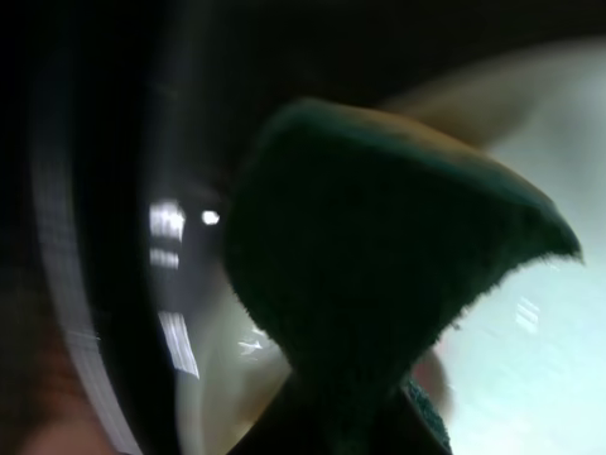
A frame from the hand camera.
Can you tell how far point (508,436) is from the camera? -> Approximately 130 millimetres
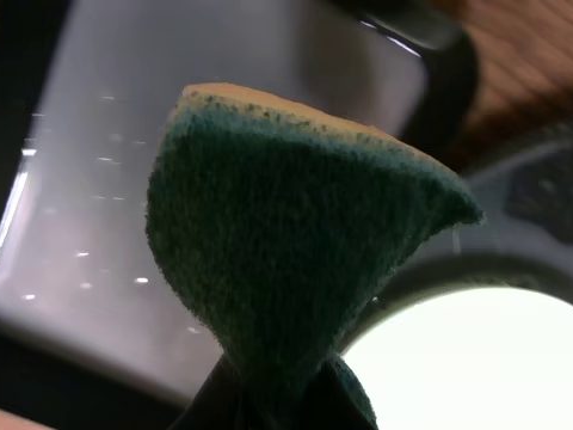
Can you tell how far point (109,339) is from the camera? -> Approximately 237 millimetres
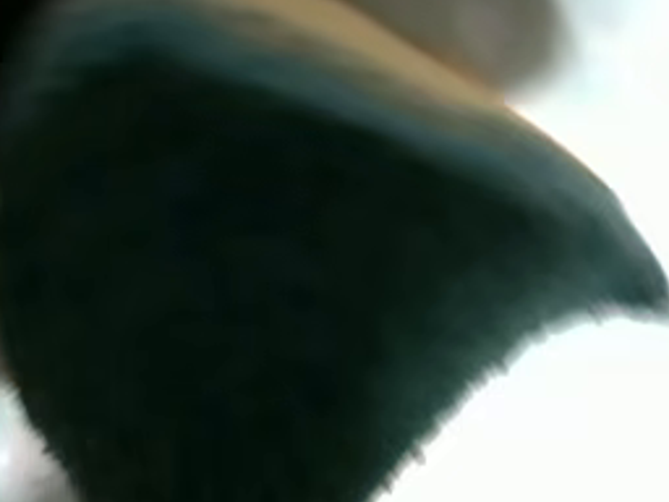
Can you tell how far point (646,58) is from the camera? -> Approximately 107 millimetres
